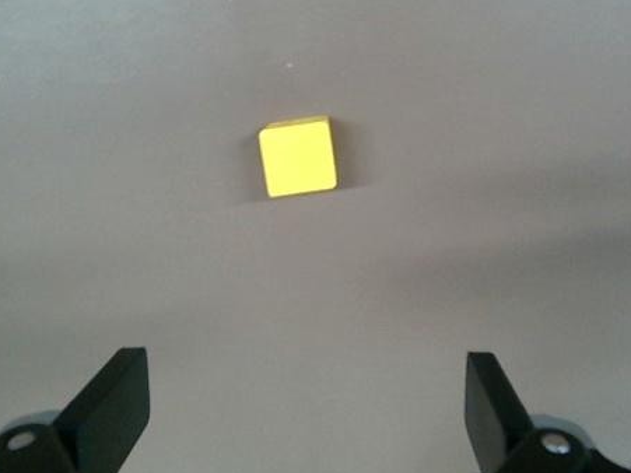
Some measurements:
**Question:** Jaw opening for the block seen at 297,156? No need to be exact.
**Answer:** approx. 5 cm

**Question:** Tell me how far into the scene the block seen at 297,156 sits, measured from the camera. No need to be exact.
**Answer:** approx. 39 cm

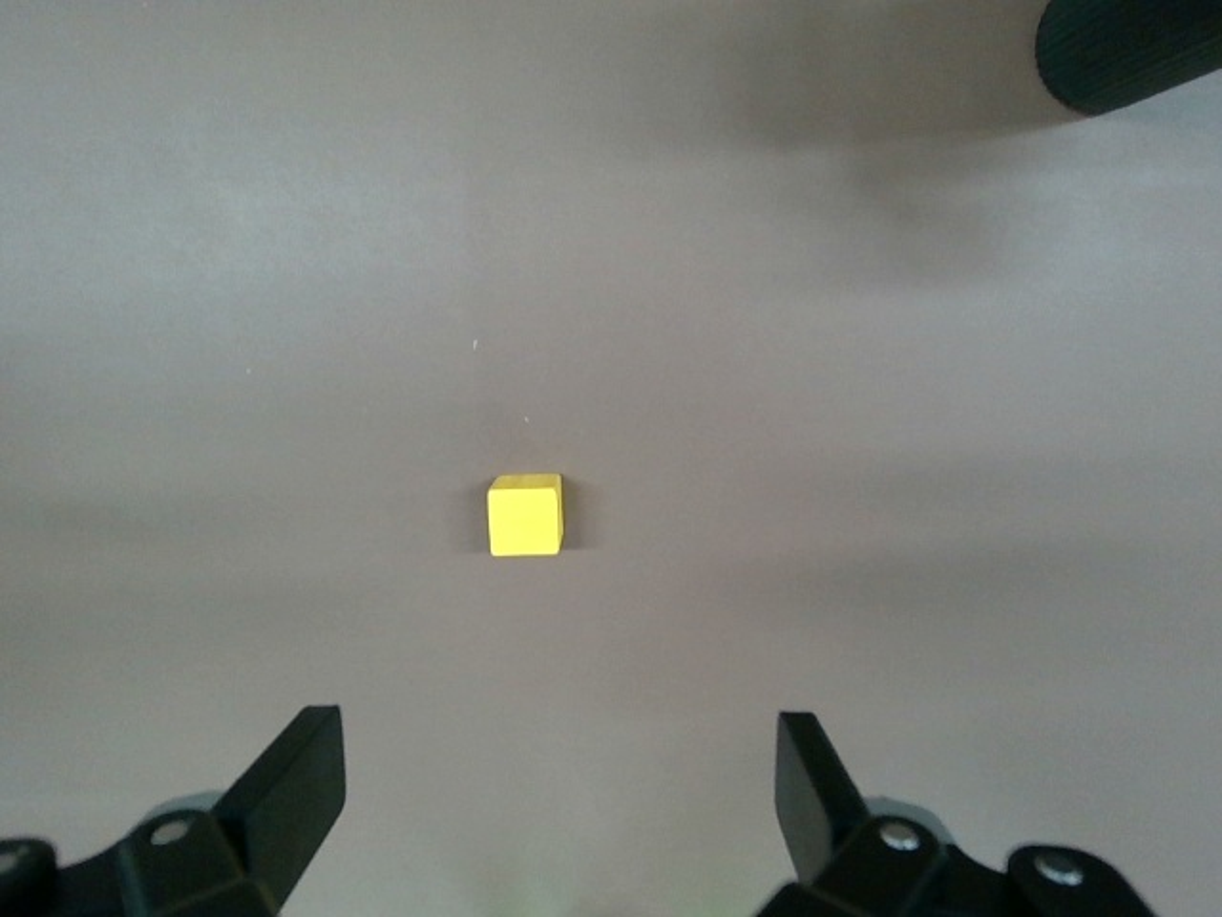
**Question:** Jaw opening for the yellow block seen at 526,516? No need to be exact.
**Answer:** approx. 5 cm

**Question:** Tell me how far into the scene the yellow block seen at 526,516 sits, measured from the camera. No need to be exact.
**Answer:** approx. 53 cm

